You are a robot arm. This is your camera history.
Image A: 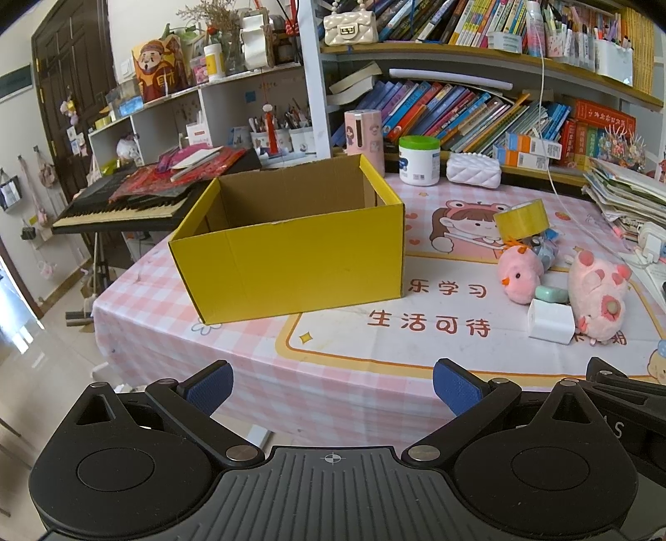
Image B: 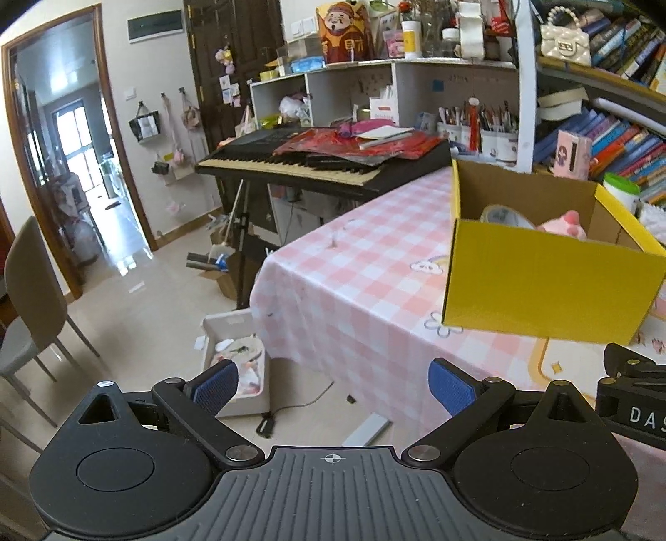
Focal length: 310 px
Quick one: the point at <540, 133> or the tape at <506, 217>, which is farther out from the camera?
the point at <540, 133>

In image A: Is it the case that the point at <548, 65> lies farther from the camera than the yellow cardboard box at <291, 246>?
yes

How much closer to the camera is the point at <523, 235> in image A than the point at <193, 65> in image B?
1421 mm

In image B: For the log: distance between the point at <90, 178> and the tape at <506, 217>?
about 3637 mm

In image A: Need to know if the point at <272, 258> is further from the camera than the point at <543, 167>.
no

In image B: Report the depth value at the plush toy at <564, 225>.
about 303 mm

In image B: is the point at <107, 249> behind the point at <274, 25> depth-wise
yes

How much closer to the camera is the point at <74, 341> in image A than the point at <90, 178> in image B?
978 mm

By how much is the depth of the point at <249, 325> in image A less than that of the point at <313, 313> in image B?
71 mm

